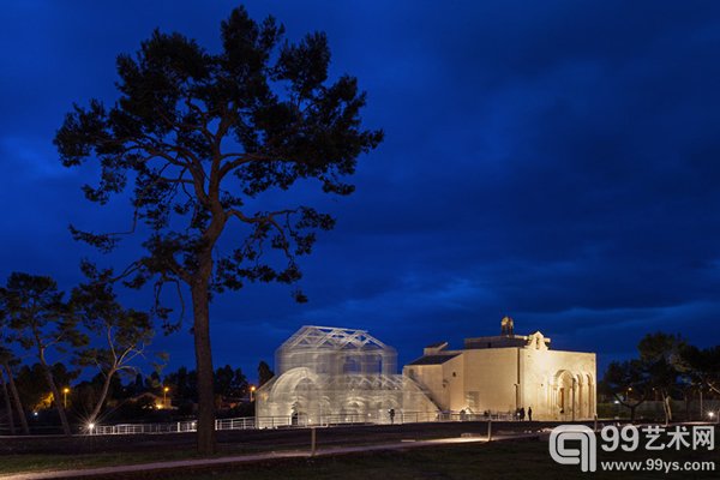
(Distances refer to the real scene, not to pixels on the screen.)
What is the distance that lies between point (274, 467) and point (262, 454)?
253 cm

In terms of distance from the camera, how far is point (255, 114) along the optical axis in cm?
2205

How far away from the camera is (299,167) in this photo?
916 inches

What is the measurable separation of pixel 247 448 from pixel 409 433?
456 inches

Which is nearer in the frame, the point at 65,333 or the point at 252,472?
the point at 252,472

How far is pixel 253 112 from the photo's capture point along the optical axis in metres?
22.2

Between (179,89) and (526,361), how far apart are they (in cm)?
4582

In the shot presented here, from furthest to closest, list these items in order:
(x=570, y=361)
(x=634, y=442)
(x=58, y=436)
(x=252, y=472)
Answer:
(x=570, y=361)
(x=58, y=436)
(x=634, y=442)
(x=252, y=472)

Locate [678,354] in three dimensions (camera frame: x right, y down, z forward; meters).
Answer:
(25.85, 9.30, 63.81)

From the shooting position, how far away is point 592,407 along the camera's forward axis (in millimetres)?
68875

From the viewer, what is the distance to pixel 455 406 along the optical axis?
64125 mm

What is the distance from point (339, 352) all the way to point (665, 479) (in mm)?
36401

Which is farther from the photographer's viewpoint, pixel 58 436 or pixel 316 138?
pixel 58 436

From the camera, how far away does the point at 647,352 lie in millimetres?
71875

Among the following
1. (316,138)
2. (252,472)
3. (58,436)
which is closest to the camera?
(252,472)

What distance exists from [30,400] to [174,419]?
54.2ft

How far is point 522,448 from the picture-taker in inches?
979

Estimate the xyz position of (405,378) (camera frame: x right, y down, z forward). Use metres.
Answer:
(3.24, 9.99, 56.69)

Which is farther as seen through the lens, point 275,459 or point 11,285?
point 11,285

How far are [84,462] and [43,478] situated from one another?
11.9 ft

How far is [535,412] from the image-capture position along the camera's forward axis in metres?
62.2

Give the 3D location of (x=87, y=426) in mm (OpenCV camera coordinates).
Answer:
(-14859, 10156, 42812)

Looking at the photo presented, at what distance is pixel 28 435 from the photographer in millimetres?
42469
